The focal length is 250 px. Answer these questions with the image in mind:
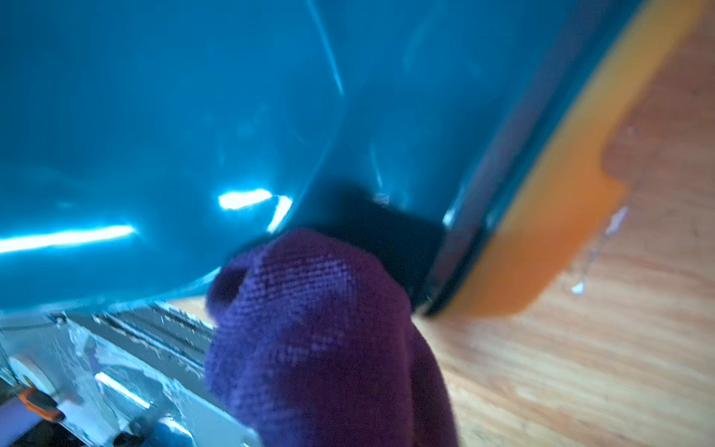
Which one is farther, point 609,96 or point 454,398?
point 454,398

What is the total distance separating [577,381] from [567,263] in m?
0.07

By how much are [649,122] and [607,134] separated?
12 mm

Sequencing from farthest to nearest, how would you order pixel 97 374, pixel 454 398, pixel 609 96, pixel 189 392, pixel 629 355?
pixel 97 374 > pixel 189 392 > pixel 454 398 > pixel 629 355 > pixel 609 96

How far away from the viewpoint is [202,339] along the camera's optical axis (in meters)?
0.25

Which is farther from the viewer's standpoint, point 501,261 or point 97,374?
point 97,374

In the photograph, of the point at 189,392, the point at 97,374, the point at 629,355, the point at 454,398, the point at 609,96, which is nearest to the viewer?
the point at 609,96

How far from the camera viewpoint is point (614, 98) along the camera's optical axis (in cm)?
9.4

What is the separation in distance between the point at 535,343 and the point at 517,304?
0.079ft

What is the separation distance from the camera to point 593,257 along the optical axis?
11.3 cm

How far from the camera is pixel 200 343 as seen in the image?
255mm

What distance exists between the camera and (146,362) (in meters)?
0.31

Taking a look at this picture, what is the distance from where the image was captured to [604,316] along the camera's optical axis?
119 mm

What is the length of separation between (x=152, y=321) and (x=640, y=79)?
40.2 centimetres

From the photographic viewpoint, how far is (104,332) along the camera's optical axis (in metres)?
0.32

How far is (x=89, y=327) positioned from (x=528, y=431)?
0.50 metres

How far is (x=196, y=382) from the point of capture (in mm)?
285

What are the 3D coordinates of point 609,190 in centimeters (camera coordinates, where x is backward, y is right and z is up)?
(-10.3, 10.6, 1.2)

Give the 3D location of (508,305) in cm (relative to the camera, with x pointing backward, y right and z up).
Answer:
(-13.4, 8.4, -4.2)

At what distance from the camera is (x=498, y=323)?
139mm

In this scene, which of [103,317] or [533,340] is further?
[103,317]

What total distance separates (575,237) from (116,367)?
0.52 metres

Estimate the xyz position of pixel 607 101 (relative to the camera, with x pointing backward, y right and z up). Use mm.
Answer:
(-95, 97, 42)
